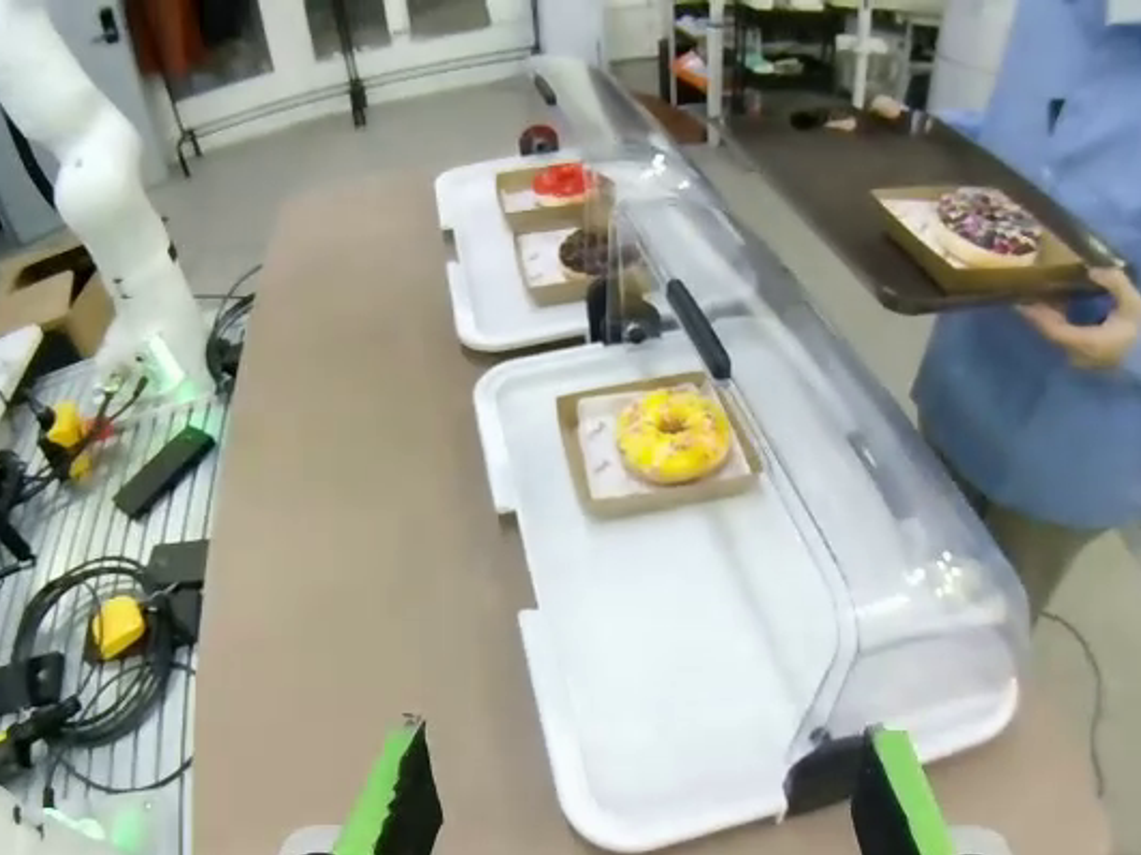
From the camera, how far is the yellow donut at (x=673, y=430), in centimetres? Approx. 63.6 centimetres.
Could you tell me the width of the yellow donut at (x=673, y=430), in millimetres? Approx. 91 millimetres.
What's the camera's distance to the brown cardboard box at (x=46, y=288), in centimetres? Approx. 211.6 centimetres.
